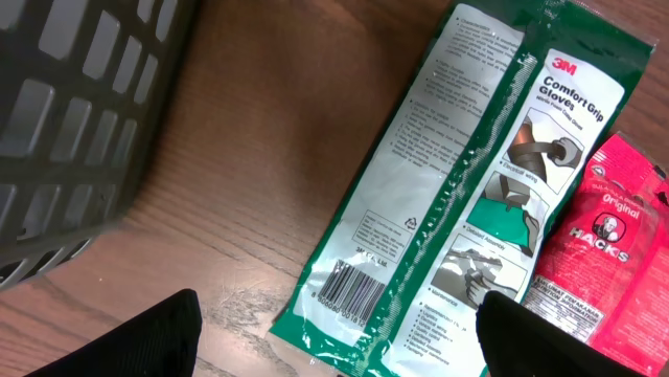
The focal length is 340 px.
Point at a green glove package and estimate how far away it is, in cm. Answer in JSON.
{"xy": [528, 76], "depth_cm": 22.5}
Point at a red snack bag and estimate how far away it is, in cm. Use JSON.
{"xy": [598, 293], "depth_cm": 20.9}
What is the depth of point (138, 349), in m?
0.069
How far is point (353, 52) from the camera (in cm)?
24.1
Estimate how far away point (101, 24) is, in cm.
13.6
